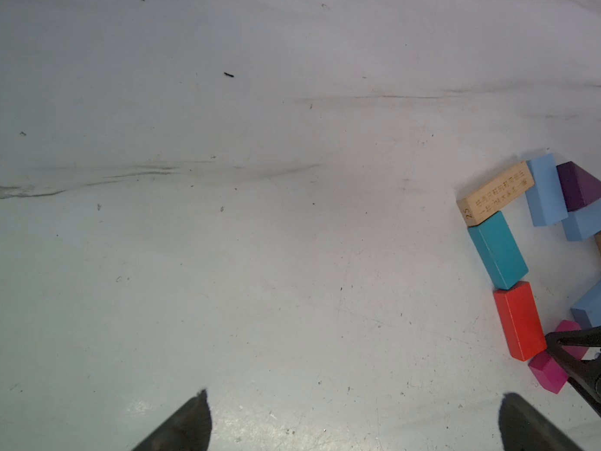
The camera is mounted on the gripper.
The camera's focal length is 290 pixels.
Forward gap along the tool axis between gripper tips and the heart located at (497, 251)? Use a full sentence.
For the fingertips to be even with the heart located at (497, 251), the arm must advance 0.159 m.
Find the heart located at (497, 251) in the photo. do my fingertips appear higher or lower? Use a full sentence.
The fingertips are lower in the photo.
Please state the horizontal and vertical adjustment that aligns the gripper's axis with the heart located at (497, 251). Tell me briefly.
The gripper should go 0.135 m right and 0.034 m down.
